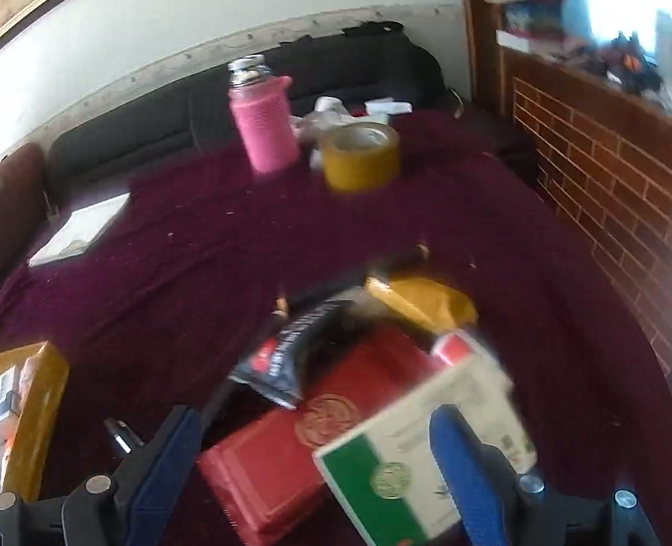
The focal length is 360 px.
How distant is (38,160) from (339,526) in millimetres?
2052

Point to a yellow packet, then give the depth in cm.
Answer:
[425, 297], 23.2 cm

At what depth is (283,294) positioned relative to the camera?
32.9cm

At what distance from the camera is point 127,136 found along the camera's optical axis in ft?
4.235

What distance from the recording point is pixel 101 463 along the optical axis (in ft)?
0.707

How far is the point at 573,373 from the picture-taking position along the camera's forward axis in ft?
0.711

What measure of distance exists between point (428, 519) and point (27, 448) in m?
0.322

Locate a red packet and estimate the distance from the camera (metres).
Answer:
(274, 459), 0.193 metres

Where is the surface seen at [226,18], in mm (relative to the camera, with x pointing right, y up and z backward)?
(-456, 1153, -1253)

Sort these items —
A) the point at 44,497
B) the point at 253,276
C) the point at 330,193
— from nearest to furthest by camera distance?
the point at 44,497
the point at 253,276
the point at 330,193

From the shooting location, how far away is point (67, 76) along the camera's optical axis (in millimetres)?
1192

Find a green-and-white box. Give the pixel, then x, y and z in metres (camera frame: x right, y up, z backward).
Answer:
(389, 459), at (0.026, -0.085, -0.149)

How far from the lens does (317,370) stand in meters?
0.236

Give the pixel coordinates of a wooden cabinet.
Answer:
[652,215]

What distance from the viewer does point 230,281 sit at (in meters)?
0.357

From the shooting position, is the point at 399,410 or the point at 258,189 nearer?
the point at 399,410

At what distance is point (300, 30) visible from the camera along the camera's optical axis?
1.349 meters

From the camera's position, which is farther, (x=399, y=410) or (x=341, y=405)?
(x=341, y=405)

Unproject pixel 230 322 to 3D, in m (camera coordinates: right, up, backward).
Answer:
(-0.095, -0.043, -0.314)

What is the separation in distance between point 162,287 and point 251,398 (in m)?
0.197

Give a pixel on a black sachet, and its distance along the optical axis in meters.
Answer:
(285, 360), 0.227 meters

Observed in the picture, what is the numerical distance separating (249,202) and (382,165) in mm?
183
